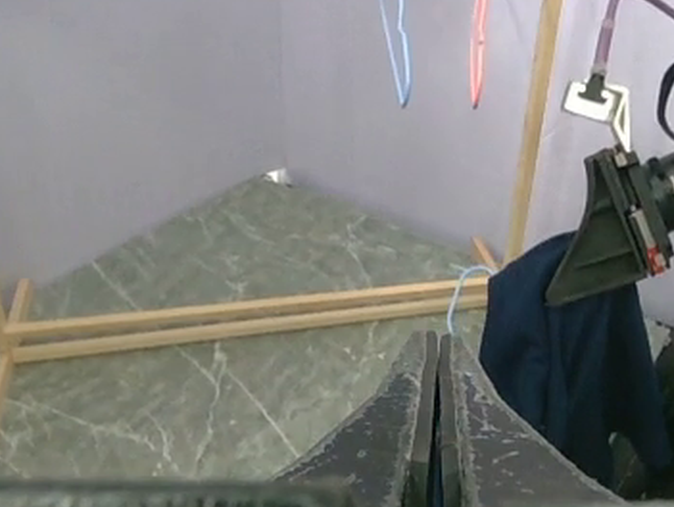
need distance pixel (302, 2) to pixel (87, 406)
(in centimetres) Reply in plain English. The segment joining pixel (302, 2) and pixel (87, 406) has a length of 64.9 centimetres.
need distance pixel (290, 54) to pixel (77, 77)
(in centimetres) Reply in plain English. The segment joining pixel (290, 54) and pixel (77, 77) has a length of 35.2 centimetres.
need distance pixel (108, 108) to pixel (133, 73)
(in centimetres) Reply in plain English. The segment joining pixel (108, 108) and pixel (133, 73) has a length of 5.7 centimetres.
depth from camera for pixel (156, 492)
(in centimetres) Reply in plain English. In this image, the depth of pixel (156, 492) is roughly 3.4 centimetres.
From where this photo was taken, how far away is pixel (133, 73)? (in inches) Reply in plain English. Relative to the camera, pixel (133, 73) sits at a depth of 40.1 inches.
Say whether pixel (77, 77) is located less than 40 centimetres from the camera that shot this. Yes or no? no
